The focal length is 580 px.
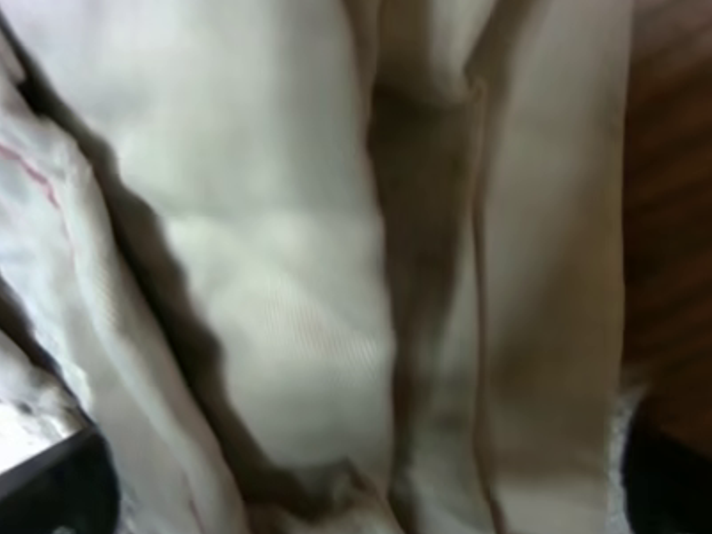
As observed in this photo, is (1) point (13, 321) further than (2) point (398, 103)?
Yes

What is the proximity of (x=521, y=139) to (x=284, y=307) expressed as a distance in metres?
0.039

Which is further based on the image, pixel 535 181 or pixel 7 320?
pixel 7 320

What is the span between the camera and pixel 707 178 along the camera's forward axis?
8.1cm

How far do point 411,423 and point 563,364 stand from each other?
2.5 centimetres

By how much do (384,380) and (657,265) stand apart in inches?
1.79

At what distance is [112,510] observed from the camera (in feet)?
0.310

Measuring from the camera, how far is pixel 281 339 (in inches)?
3.15

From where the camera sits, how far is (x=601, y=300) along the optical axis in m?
0.086

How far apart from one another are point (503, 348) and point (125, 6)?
0.068 meters

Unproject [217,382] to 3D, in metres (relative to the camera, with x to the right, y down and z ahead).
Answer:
(-0.020, 0.017, 0.086)

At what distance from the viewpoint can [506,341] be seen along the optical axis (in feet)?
0.283

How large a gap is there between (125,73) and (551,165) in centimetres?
5.7

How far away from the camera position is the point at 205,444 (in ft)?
0.290

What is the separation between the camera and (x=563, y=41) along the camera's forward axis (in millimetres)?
73

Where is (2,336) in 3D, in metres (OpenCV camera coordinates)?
(-0.060, 0.012, 0.099)

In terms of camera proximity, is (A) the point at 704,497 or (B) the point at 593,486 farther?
(B) the point at 593,486

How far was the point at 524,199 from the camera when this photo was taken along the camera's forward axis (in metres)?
0.079

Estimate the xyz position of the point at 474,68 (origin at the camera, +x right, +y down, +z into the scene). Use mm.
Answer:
(15, -26, 73)

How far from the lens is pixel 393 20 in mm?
69

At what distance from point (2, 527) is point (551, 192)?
0.262 feet
